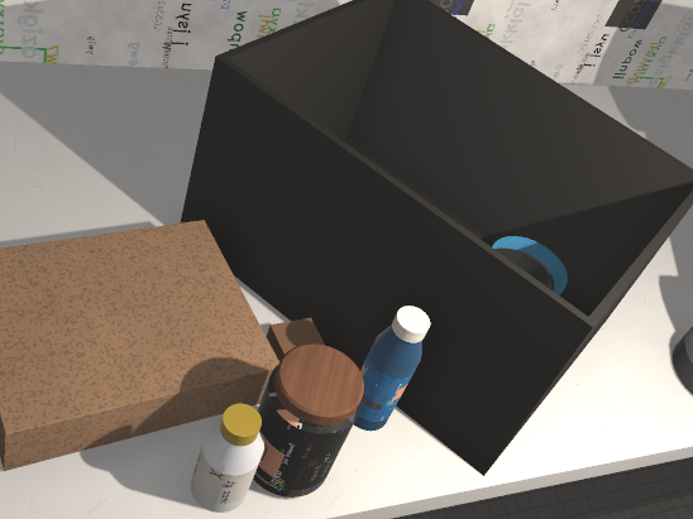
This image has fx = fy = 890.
(1) What depth does the camera see the spot at column 415, row 155 at? Roughly is fine. Reply in plain English.
Solution: The camera is 43 inches from the spot at column 415, row 155.
(2) Who's closer to the camera, the jar at column 306, row 418 or the spot at column 364, row 355? Reply in plain English.
Solution: Going with the jar at column 306, row 418.
(3) Estimate depth: the bottle at column 228, row 459. Roughly is fine. Reply in plain English.
Solution: Estimated at 27 inches.
(4) Say whether the spot at column 548, row 207 sits closer to the lens than the box at column 106, row 337 does. True or false?
Solution: False
(5) Estimate depth: the spot at column 337, row 311. Roughly is fine. Reply in plain English.
Solution: The spot at column 337, row 311 sits about 33 inches away.
(6) How far does the camera sit from the spot at column 10, row 399? Roughly is fine. Reply in plain English.
Solution: 27 inches.
(7) I'm trying to figure out if the spot at column 406, row 37 or the spot at column 17, row 238 is closer to the camera. Which? Reply in plain English.
Solution: The spot at column 17, row 238 is nearer the lens.
